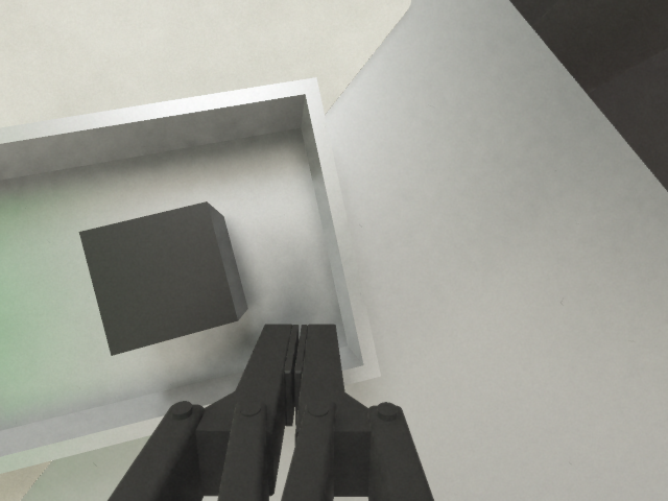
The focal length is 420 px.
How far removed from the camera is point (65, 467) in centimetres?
18.4

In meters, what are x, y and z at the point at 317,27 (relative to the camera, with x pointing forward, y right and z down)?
(0.204, -0.008, -0.108)

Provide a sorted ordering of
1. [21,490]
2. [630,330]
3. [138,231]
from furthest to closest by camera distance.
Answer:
[630,330], [21,490], [138,231]

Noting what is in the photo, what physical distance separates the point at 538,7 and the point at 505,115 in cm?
43.0

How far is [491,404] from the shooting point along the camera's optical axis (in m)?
0.208

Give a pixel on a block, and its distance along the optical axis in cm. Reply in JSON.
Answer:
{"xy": [164, 276], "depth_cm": 14.6}

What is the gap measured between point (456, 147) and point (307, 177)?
0.254ft

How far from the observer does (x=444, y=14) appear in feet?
0.700

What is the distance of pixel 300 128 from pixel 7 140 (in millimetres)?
112

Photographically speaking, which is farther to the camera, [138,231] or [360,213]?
[360,213]

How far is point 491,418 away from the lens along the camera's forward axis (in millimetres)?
208

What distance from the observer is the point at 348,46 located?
0.206m

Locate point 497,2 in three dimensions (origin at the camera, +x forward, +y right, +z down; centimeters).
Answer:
(21.7, 8.4, -12.8)

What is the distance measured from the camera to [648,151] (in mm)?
552

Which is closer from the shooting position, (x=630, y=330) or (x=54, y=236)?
(x=54, y=236)

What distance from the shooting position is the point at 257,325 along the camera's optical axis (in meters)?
0.192

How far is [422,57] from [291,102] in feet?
0.281

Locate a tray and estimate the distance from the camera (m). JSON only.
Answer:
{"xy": [145, 176], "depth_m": 0.189}

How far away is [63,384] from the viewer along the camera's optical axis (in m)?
0.181
